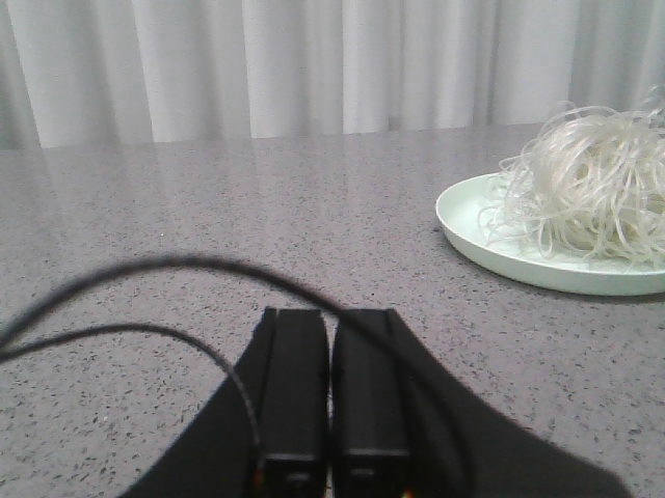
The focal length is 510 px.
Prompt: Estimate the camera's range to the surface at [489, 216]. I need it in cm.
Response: Depth: 39.6 centimeters.

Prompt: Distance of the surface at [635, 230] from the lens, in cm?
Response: I'd estimate 30.0 centimeters.

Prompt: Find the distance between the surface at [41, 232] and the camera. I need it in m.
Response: Roughly 0.415 meters.

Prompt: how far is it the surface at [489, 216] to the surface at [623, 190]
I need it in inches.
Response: They're about 4.3 inches apart.

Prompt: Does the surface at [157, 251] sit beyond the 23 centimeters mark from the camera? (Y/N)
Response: Y

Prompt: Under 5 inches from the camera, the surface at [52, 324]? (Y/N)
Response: N

